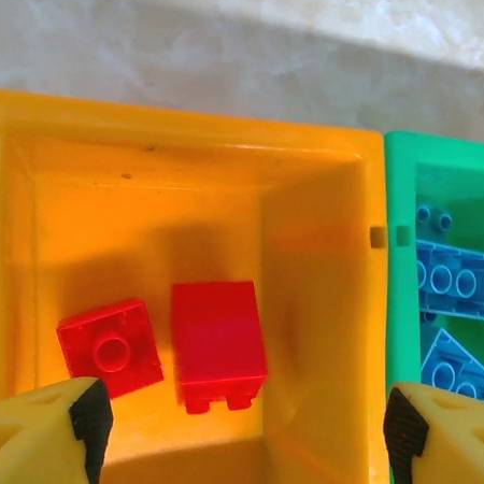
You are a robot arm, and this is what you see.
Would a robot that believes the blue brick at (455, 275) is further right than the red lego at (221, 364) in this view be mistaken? no
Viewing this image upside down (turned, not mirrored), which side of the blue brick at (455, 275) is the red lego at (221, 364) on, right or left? right
